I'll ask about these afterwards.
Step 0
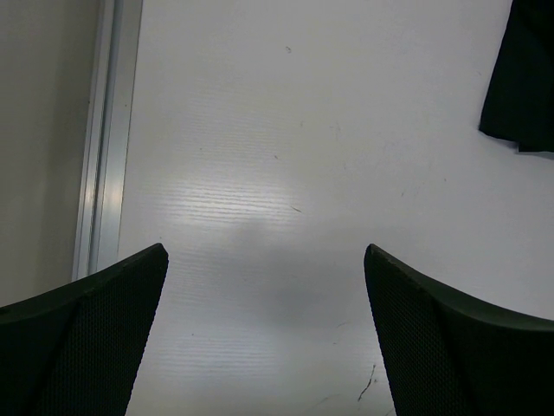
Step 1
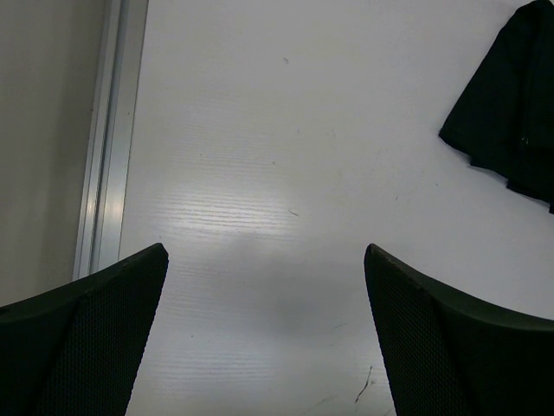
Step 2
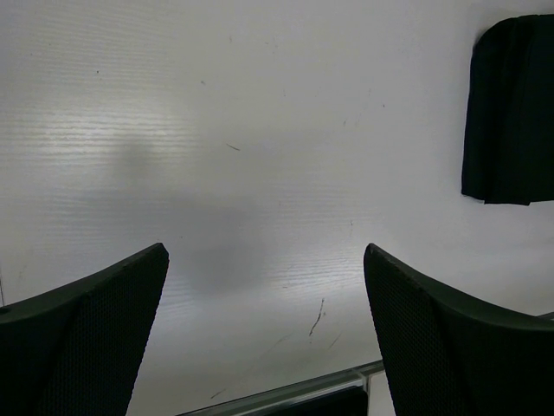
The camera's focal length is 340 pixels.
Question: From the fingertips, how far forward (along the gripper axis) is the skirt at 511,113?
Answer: 0.256 m more.

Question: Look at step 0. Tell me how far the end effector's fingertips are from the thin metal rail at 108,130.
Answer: The gap is 0.275 m.

